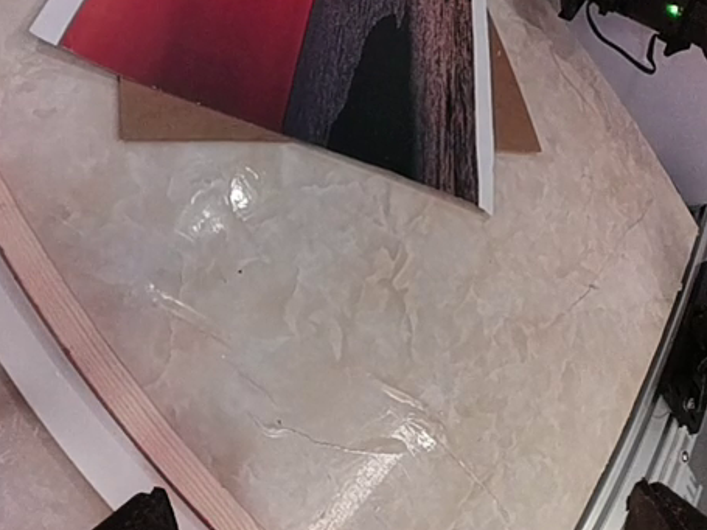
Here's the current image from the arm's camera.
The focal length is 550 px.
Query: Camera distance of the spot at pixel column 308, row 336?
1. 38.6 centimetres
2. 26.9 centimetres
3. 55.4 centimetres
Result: 2
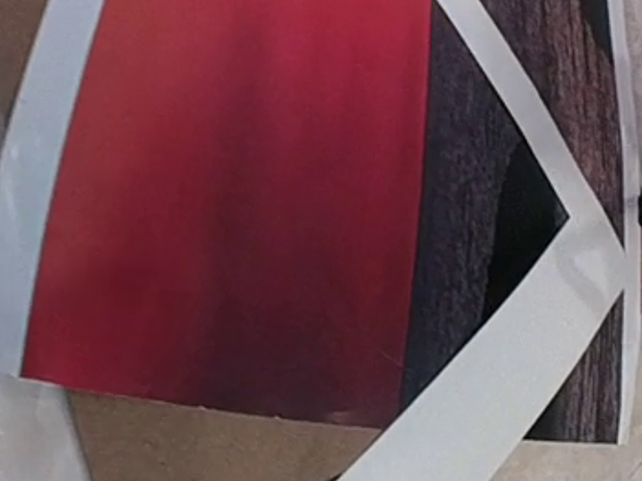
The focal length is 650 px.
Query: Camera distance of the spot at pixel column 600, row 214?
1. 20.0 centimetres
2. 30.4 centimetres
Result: 2
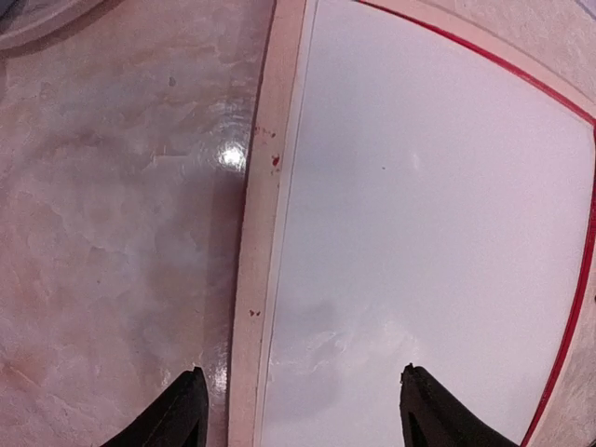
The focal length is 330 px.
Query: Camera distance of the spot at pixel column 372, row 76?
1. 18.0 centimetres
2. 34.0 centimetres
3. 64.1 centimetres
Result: 1
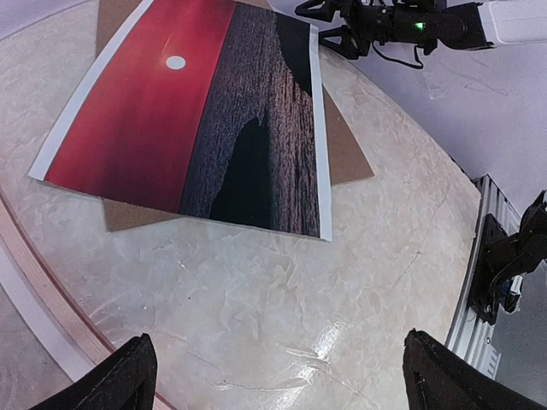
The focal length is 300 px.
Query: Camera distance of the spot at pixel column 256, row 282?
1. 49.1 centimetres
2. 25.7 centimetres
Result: 2
